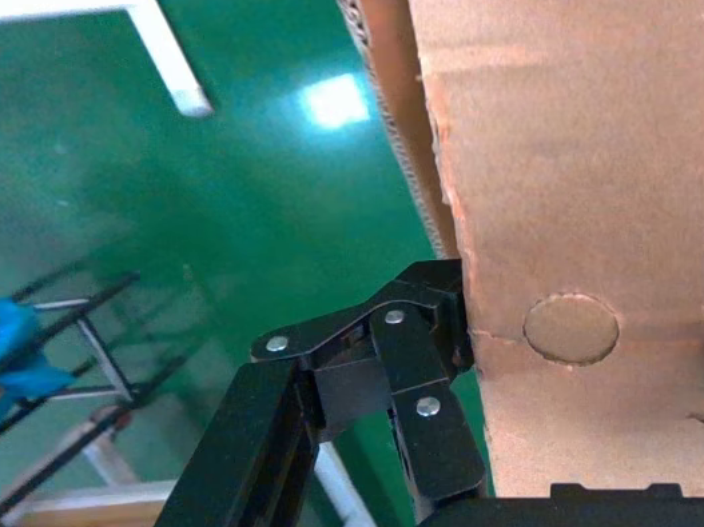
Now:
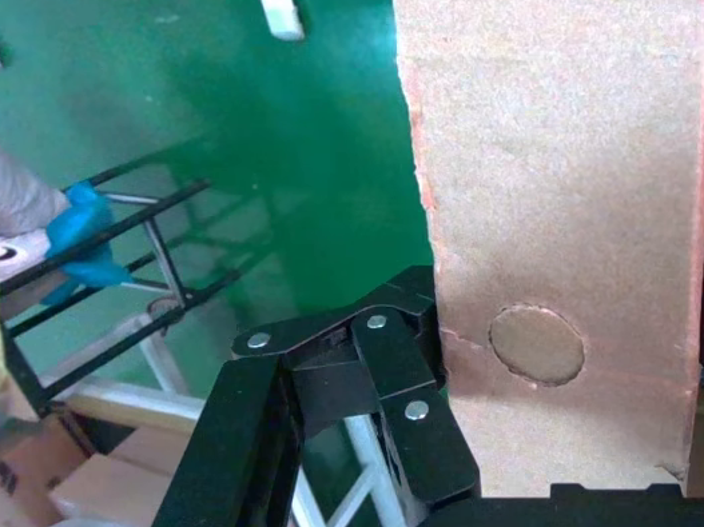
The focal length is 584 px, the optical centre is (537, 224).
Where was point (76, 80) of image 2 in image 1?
out of view
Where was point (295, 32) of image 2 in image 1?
[204, 108]
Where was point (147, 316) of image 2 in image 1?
[91, 424]
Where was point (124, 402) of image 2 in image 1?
[82, 505]
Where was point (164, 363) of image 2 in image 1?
[115, 467]
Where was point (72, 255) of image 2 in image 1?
[6, 365]
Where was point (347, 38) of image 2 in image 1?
[256, 106]
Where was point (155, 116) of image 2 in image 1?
[72, 218]
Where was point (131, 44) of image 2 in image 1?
[38, 152]
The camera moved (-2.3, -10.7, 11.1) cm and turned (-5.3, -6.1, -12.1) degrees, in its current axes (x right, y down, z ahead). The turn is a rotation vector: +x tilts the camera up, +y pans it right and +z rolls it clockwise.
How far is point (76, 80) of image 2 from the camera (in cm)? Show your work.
Match in image 1: out of view, so can't triangulate
Estimated depth ~ 134.3 cm
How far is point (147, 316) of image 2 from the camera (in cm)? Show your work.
Match in image 1: (91, 424)
Lens distortion: small
Without the rotation = (91, 424) rotated by (5.3, 6.1, 12.1) degrees = (166, 272)
Shift in y = 272 - 316 = -44 px
Pixels from centre = 272 - 224 = 48 px
Depth = (focal length * move down - pixels from centre * move ahead) / shift = (584 * (-10.7) - 48 * 11.1) / (-44) = (-6248.8 - 532.8) / (-44) = -6781.6 / (-44) = 154.1 cm
